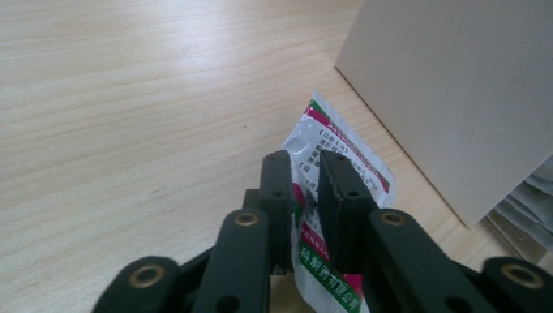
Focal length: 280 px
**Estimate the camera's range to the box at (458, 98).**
12.7 centimeters

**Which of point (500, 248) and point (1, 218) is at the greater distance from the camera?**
Point (500, 248)

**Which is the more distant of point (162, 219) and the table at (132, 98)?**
The table at (132, 98)

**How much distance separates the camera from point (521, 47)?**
10.3 centimeters

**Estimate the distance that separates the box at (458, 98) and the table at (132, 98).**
15.5 centimeters

